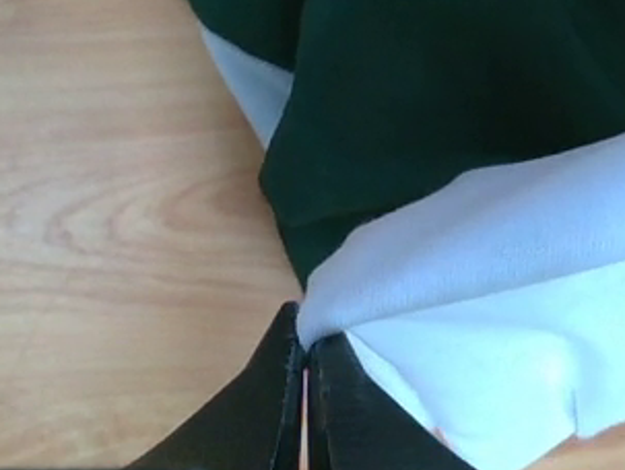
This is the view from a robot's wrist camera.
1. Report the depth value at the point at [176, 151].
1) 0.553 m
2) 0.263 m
2)
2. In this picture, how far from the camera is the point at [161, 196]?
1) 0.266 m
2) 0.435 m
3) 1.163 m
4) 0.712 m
1)
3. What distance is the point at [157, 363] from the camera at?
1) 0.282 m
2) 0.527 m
1)
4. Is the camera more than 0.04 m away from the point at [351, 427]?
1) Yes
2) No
1)
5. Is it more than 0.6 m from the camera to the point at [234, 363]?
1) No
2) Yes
1)
